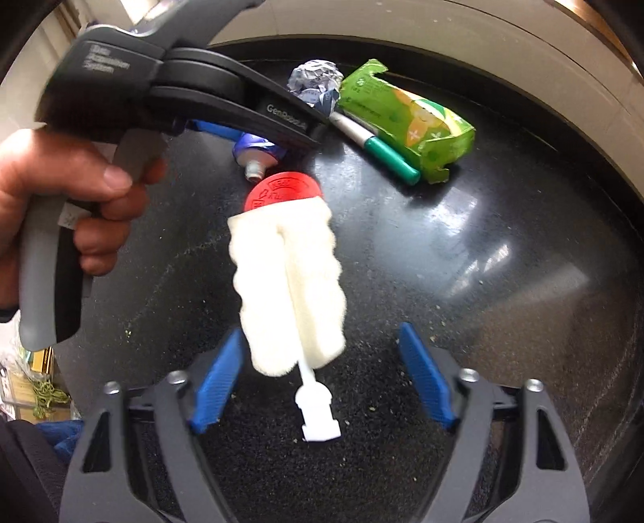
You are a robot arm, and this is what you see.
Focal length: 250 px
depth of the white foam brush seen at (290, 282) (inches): 4.4
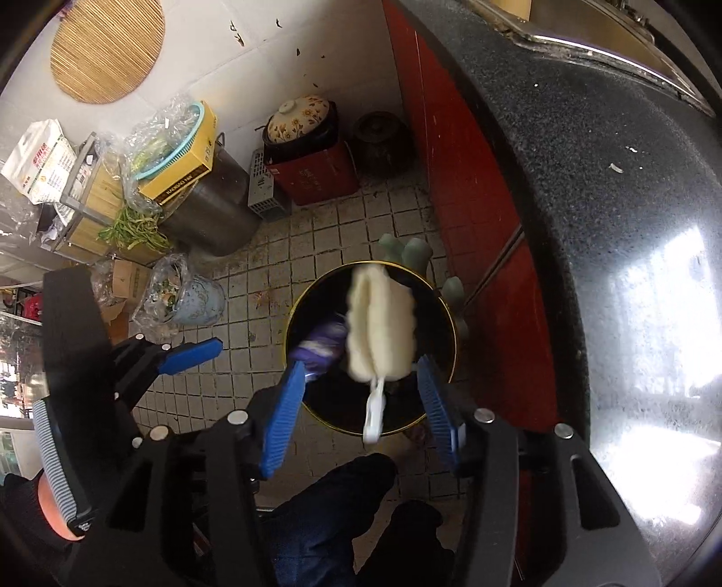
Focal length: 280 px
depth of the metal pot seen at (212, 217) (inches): 33.1
